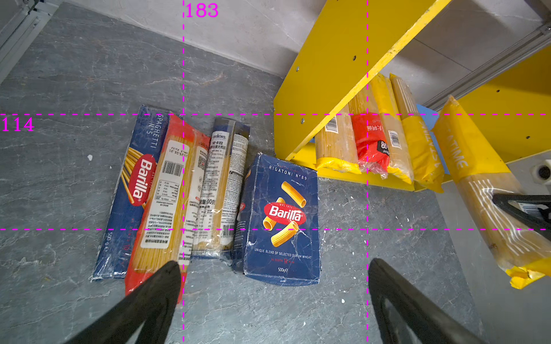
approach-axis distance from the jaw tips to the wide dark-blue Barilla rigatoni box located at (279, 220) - 18.9 cm
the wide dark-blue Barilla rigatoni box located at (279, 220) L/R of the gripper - right
